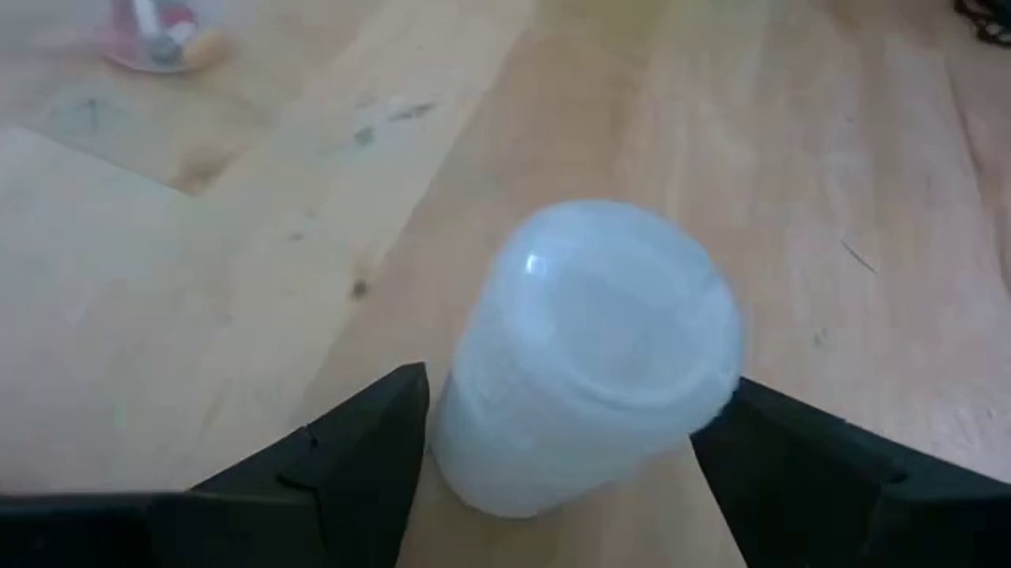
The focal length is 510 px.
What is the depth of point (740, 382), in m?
0.091
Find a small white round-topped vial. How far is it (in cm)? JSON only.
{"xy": [594, 376], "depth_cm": 6.5}
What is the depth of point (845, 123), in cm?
20.9
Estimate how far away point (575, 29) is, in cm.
19.6
